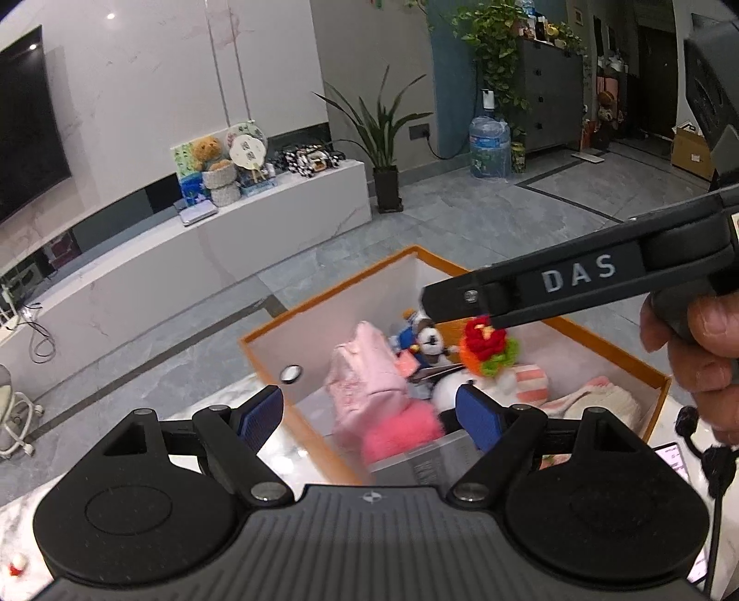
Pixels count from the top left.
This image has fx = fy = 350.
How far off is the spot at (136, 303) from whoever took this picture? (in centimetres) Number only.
112
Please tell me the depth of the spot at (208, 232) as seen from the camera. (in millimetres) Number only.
1196
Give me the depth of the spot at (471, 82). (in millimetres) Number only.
1910
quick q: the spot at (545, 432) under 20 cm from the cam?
Yes.
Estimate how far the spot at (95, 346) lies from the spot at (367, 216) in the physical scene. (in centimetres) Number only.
137
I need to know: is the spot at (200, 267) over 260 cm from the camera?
No.
